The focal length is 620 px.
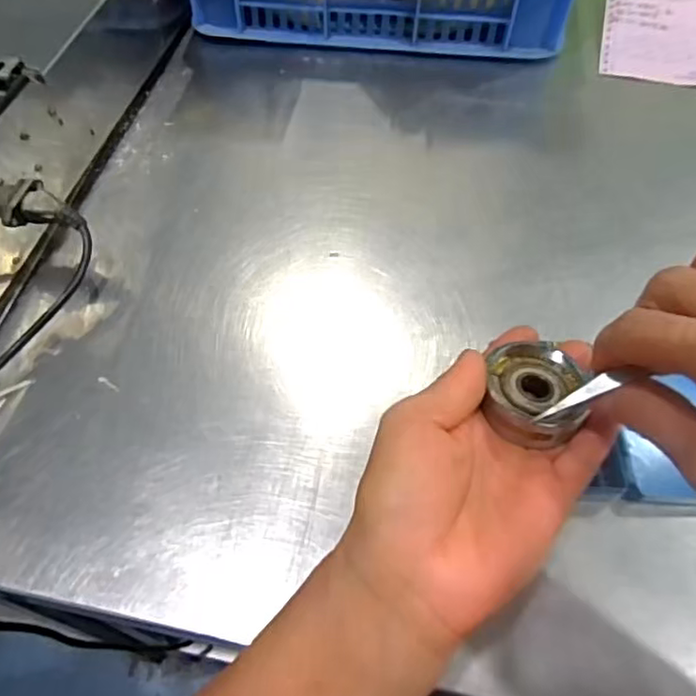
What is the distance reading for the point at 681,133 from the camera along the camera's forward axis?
58.1cm

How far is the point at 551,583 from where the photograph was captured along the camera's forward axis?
375mm

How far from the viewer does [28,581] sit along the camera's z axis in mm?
371

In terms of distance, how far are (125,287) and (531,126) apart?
15.82 inches

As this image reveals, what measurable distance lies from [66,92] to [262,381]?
0.963 feet

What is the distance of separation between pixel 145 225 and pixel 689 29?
58.8 cm

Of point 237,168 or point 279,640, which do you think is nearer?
point 279,640

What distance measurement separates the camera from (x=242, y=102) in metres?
0.60

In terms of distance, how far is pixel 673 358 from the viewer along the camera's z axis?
21.6 centimetres

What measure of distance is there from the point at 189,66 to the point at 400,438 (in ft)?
1.76

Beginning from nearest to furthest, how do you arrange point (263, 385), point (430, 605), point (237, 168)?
point (430, 605)
point (263, 385)
point (237, 168)

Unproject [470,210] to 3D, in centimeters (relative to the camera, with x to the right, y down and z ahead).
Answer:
(10.0, -11.6, 51.4)

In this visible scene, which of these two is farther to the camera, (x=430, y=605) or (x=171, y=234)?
(x=171, y=234)

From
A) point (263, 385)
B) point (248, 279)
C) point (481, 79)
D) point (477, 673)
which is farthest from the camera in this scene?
point (481, 79)

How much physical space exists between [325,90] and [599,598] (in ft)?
1.62

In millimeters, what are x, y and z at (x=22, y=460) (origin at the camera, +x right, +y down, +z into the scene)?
(-220, 74, 407)

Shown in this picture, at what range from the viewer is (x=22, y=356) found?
44.2 cm

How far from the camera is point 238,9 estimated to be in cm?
61.8

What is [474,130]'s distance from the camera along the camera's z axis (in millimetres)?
578

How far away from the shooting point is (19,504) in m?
0.39

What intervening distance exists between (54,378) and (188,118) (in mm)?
295

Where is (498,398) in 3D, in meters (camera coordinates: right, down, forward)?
(0.067, 0.021, 0.290)

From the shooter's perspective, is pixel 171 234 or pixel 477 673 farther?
pixel 171 234
